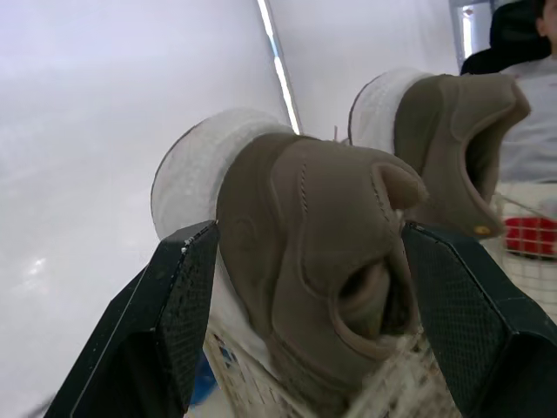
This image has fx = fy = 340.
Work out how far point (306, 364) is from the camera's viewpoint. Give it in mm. 133
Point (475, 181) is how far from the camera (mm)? 223
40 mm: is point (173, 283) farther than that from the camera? yes
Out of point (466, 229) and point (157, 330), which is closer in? point (157, 330)
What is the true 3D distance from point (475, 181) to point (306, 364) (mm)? 168
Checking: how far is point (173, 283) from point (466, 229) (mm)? 204
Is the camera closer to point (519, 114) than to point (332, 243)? no
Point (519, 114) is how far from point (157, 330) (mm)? 227
